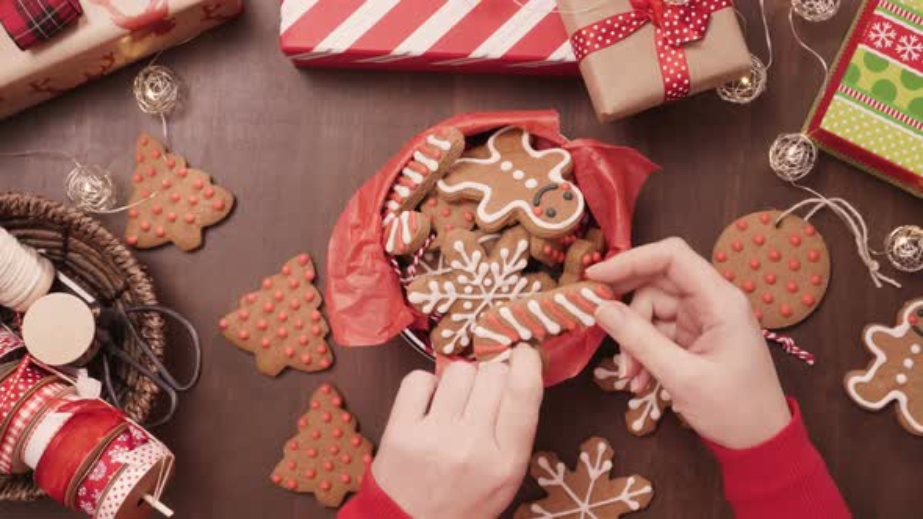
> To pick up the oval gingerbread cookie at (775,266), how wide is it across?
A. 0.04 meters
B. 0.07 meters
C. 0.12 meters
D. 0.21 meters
B
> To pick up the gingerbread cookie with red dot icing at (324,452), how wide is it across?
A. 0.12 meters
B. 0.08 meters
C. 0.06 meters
C
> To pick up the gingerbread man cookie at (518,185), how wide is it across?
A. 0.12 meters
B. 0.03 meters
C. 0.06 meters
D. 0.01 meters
C
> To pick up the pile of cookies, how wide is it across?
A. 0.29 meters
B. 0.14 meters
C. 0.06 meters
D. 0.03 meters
B
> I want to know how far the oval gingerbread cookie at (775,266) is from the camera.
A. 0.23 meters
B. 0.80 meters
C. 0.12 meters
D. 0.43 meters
B
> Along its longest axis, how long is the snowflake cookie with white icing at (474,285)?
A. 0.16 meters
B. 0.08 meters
B
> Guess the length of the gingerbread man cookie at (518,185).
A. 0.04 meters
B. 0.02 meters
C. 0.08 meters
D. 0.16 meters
C
